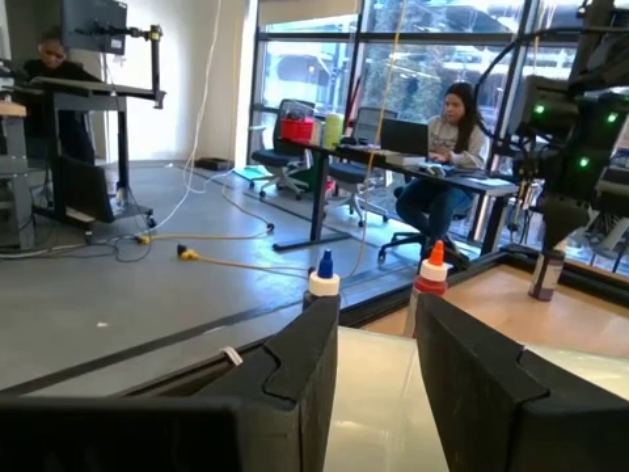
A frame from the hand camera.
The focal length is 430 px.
**Question:** how far away is point (206,247) from the camera in this shot
I need it in m.
**Answer:** 3.09 m

**Question:** i need the depth for point (177,230)
I need it in m.
**Answer:** 3.34 m

**Question:** Which one is farther, camera-wise: point (25,266) or point (333,214)?
**Answer:** Point (333,214)

**Question:** Depth-wise, point (515,26) or point (347,211): which comes first?
**Answer:** Point (515,26)

**Question:** What's the range from the camera to point (406,201) in m?
**Answer:** 2.77 m

**Question:** Point (206,247) is how far from point (515,26) in m?
**Answer:** 2.93 m

**Question:** Measure point (333,214) to point (406,201), straight line. I need it in m.
**Answer:** 1.43 m

